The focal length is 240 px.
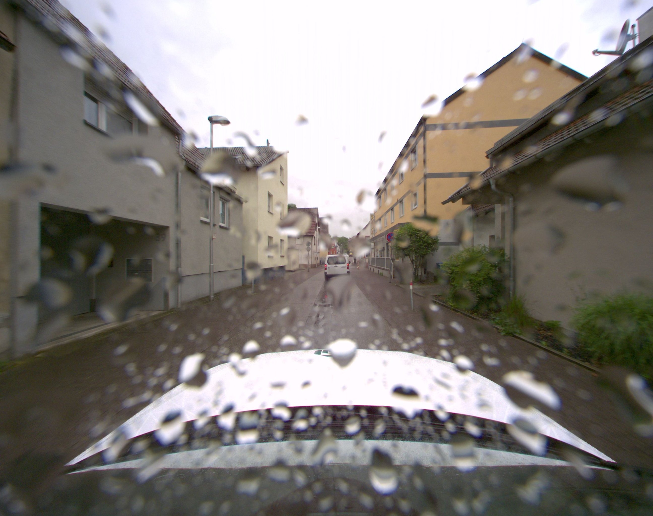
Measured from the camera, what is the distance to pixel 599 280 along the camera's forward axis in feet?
13.8

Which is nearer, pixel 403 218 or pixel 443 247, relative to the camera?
pixel 443 247

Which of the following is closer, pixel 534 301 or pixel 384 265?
pixel 534 301

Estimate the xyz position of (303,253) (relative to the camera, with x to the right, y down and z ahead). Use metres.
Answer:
(-4.31, -0.48, 38.31)

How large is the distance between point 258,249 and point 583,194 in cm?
1263

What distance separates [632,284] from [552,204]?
2050 millimetres

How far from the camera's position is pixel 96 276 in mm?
6890

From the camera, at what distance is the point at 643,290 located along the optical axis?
3598 millimetres

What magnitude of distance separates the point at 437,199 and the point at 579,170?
9.66 m

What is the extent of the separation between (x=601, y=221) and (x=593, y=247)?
440 mm

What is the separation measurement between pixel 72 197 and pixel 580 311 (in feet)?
27.3

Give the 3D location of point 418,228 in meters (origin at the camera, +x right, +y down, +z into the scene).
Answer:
(4.40, -1.40, 12.32)

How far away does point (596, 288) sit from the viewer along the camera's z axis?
424 centimetres

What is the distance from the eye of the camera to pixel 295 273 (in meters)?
23.8

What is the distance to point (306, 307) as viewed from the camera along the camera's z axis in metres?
7.66

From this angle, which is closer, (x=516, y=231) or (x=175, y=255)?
(x=516, y=231)

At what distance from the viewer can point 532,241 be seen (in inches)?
222

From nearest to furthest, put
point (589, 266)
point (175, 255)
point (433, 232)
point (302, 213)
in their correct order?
point (589, 266), point (175, 255), point (433, 232), point (302, 213)

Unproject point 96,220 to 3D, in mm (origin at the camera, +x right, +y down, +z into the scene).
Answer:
(-6620, -1012, 6906)

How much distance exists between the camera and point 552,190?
5.13m

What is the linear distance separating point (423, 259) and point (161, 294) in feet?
42.0

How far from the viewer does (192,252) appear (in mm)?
8114

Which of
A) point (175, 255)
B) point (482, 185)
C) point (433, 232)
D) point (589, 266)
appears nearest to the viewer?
point (589, 266)
